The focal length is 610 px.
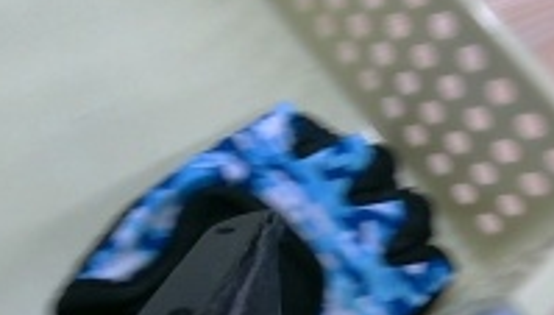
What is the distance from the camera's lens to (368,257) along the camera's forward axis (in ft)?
0.663

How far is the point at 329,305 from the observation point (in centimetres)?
18.9

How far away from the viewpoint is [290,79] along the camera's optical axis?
267 mm

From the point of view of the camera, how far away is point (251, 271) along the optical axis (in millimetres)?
88

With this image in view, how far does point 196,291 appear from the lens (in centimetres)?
7.8

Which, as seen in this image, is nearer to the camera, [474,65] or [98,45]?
[474,65]

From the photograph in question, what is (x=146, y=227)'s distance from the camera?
0.183m

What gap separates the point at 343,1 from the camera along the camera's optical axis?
0.247 metres

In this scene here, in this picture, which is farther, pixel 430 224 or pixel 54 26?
pixel 54 26

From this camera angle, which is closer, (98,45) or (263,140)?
(263,140)

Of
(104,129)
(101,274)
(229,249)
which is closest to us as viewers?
(229,249)

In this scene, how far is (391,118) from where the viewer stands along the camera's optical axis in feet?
0.822

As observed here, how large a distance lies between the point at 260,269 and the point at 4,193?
158 millimetres

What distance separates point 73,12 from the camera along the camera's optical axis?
264 millimetres

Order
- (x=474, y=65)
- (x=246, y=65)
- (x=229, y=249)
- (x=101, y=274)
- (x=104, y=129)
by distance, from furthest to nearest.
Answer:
1. (x=246, y=65)
2. (x=104, y=129)
3. (x=474, y=65)
4. (x=101, y=274)
5. (x=229, y=249)

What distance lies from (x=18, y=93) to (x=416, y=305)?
16.2cm

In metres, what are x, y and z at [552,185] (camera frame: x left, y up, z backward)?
(-0.092, -0.009, -0.191)

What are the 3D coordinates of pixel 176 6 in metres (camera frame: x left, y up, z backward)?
(0.040, 0.063, -0.275)

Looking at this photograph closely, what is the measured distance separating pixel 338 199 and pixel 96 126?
94 millimetres

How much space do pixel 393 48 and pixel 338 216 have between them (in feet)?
0.236

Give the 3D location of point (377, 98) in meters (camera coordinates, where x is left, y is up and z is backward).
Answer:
(-0.042, 0.024, -0.252)

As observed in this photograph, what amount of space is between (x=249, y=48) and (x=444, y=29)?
9.3 cm

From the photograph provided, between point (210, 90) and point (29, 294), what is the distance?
101 millimetres
